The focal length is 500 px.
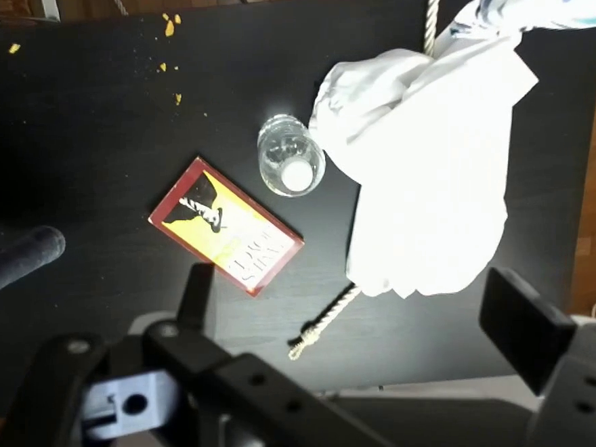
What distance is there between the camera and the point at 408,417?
93 millimetres

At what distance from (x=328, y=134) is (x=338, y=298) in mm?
240

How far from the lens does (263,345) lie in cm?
73.0

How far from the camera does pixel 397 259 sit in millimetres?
656

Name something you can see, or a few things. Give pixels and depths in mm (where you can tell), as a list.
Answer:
- water bottle (290,158)
- red-edged yellow book (225,229): 649 mm
- dark tabletop (91,120): 600 mm
- white cloth (429,181): 603 mm

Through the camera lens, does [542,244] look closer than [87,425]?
No

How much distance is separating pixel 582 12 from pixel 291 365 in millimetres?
566

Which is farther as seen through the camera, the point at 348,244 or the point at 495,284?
the point at 348,244

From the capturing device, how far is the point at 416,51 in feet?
1.998

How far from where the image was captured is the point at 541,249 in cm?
71.7

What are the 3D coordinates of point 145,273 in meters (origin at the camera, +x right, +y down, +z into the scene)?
(-0.211, 0.070, 0.674)

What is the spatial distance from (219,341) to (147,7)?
0.669 m

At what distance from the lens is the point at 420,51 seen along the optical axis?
1.999ft

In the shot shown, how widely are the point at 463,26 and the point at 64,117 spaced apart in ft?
1.504

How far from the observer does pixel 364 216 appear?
65.9 cm

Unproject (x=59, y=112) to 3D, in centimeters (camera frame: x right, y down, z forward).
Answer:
(-29.4, -13.7, 59.3)

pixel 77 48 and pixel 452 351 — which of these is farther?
pixel 452 351

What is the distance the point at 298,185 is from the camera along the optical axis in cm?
45.2
